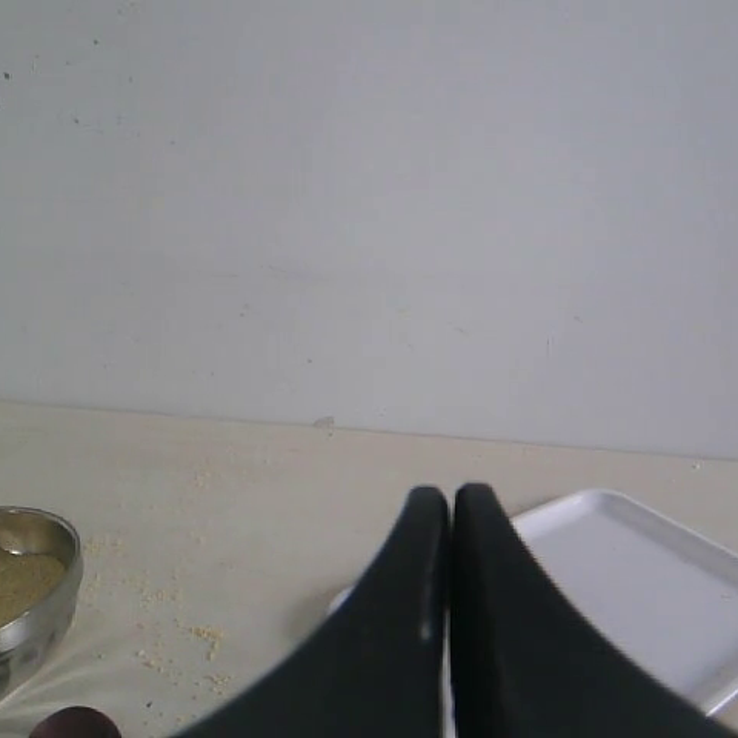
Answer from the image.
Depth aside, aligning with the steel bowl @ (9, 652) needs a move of 8.3 in left and 7.8 in down.
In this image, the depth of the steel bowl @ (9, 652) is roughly 14.5 in.
